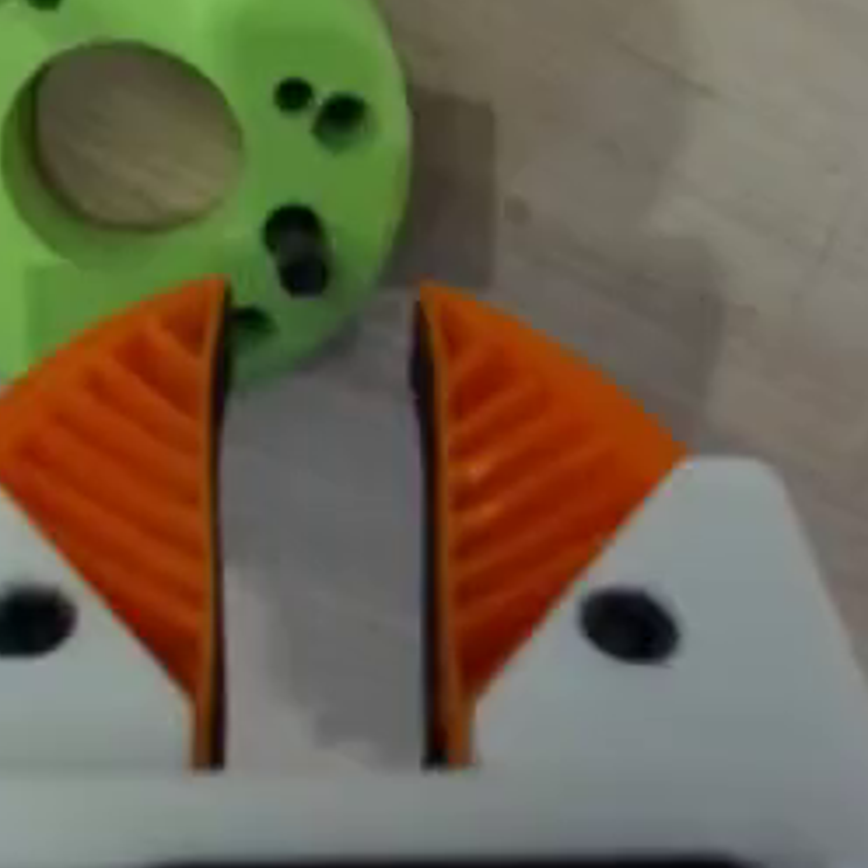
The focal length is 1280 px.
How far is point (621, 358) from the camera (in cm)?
23.2
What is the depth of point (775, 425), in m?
0.237
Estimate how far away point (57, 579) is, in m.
0.142
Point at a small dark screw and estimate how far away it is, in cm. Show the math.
Location: (302, 243)
Opposite edges: (297, 208), (297, 295)
Size in pixels = 295 − 208 = 87 px
True size ≈ 1.4 cm
Depth = focal length × true size ÷ size in pixels = 1280 × 1.4 ÷ 87 = 20.6 cm
